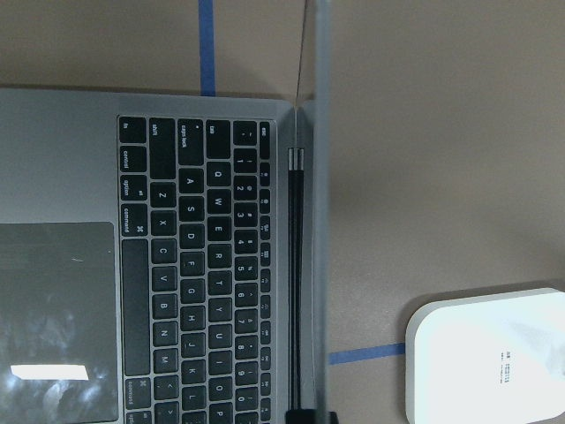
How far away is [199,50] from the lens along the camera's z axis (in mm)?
283

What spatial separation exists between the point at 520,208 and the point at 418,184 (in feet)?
0.332

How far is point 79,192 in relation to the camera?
268 mm

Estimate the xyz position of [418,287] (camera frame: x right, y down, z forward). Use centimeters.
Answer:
(11.2, 6.1, 33.7)

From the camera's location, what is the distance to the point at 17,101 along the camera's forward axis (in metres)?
0.255

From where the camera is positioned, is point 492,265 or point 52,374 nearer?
point 52,374

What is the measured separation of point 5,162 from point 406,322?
312 mm

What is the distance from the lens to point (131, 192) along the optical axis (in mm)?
275

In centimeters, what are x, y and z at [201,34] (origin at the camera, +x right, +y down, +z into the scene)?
(-5.6, -12.3, 28.2)

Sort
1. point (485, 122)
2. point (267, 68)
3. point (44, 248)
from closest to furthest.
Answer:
point (44, 248)
point (267, 68)
point (485, 122)

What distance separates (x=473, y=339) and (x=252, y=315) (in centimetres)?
19.0

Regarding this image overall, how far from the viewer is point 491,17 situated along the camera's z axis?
0.331 metres

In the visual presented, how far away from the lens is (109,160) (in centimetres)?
27.0

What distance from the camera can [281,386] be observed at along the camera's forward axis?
313mm

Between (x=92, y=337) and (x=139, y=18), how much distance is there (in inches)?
8.54

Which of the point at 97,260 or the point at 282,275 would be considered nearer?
the point at 97,260

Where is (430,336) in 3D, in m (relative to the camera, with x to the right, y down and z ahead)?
(0.120, 0.100, 0.333)

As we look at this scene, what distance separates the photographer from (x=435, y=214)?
335 millimetres

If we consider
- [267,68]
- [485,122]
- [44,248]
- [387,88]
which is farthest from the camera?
[485,122]

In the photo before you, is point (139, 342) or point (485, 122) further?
point (485, 122)

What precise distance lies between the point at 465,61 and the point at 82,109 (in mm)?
289

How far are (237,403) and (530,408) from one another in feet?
0.852

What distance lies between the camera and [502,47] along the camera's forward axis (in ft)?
1.100
